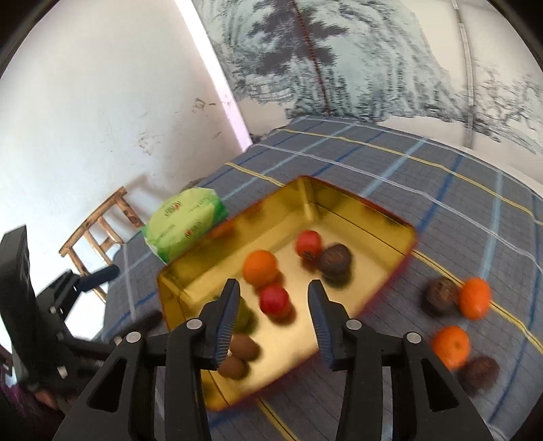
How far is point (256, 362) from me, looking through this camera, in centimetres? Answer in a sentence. In this image, the depth of point (256, 362) is roughly 16.9 cm.
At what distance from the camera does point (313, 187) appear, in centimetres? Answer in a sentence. The distance between the lens and point (313, 187) is 27.8 cm.
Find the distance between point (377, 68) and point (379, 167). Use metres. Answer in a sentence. Point (377, 68) and point (379, 167) sit about 0.387 m from each other.
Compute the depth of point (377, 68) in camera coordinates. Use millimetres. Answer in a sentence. The distance from the camera to point (377, 68) is 416 mm.
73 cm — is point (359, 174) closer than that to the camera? yes
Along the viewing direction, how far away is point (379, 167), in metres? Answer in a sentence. Point (379, 167) sits 0.330 m from the camera.
